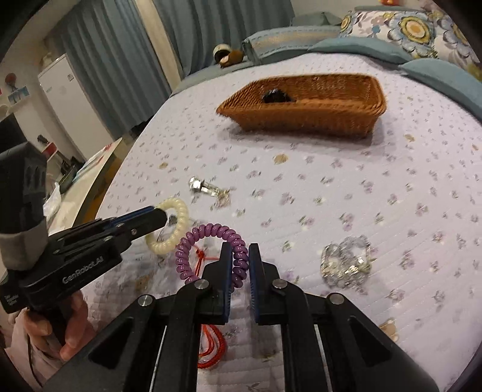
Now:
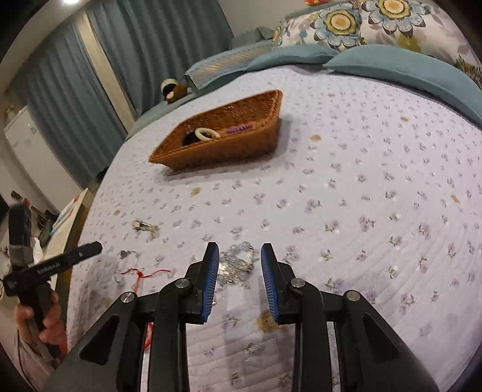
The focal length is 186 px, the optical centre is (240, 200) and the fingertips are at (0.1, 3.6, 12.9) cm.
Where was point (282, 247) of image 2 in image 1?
[398, 249]
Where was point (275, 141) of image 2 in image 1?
[372, 128]
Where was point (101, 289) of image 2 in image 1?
[135, 269]
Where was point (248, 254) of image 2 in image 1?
[364, 251]
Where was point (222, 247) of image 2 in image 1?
[331, 237]
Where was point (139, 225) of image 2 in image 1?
[199, 185]
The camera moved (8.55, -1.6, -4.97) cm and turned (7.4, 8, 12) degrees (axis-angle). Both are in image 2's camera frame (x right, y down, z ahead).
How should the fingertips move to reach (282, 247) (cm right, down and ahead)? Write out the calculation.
Match in image 1: (398, 249)
Lens distortion: too large to triangulate
Depth ≈ 17.5 cm
Right of the camera ≈ 4.1 cm
Down from the camera ≈ 4.6 cm
From the fingertips = (right, down, depth) − fingertips = (4.1, 4.6, 17.5) − (0.1, 3.6, 12.9) = (4.0, 1.0, 4.6) cm
Would the fingertips close on that exact spot? no
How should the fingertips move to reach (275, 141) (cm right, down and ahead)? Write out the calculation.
Match in image 1: (372, 128)
Lens distortion: too large to triangulate
Depth ≈ 30.3 cm
Right of the camera ≈ 6.1 cm
Down from the camera ≈ -10.2 cm
From the fingertips = (right, down, depth) − fingertips = (6.1, -10.2, 30.3) − (0.1, 3.6, 12.9) = (6.0, -13.8, 17.4) cm
Would the fingertips close on that exact spot? no
